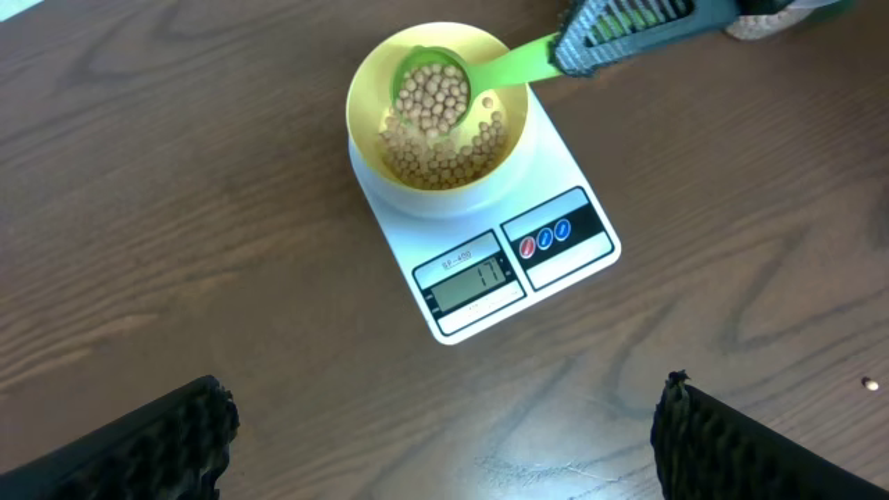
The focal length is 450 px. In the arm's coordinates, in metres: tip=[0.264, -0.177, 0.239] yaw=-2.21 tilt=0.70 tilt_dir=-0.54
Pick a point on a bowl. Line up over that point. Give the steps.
Bowl: pixel (452, 202)
Where the gripper would land: (472, 373)
Error right in the image: about -0.011 m
Error up in the image: about 0.110 m
Image right, in the arm's axes = (cos(yaw), sin(yaw)) = (cos(-2.21), sin(-2.21)) = (-0.597, -0.803)
Image up, in the arm's axes = (-sin(yaw), cos(yaw)) = (0.803, -0.597)
Move = error right * image right + error up * image up = -0.011 * (-0.597, -0.803) + 0.110 * (0.803, -0.597) = (0.095, -0.057) m
New position = tip + move = (0.264, -0.177) + (0.095, -0.057) = (0.359, -0.234) m
Length of the move = sqrt(0.095^2 + (-0.057)^2) = 0.111 m
Lined up to begin with (within 0.02 m)? 0.111 >= 0.02, so no
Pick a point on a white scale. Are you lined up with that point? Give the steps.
White scale: pixel (486, 261)
Where the gripper would land: (472, 373)
Error right in the image: about 0.012 m
Error up in the image: about 0.080 m
Image right, in the arm's axes = (cos(yaw), sin(yaw)) = (cos(-2.21), sin(-2.21)) = (-0.597, -0.803)
Image up, in the arm's axes = (-sin(yaw), cos(yaw)) = (0.803, -0.597)
Move = error right * image right + error up * image up = 0.012 * (-0.597, -0.803) + 0.080 * (0.803, -0.597) = (0.057, -0.057) m
New position = tip + move = (0.264, -0.177) + (0.057, -0.057) = (0.321, -0.234) m
Length of the move = sqrt(0.057^2 + (-0.057)^2) = 0.081 m
Lined up (within 0.02 m)? 0.081 >= 0.02, so no
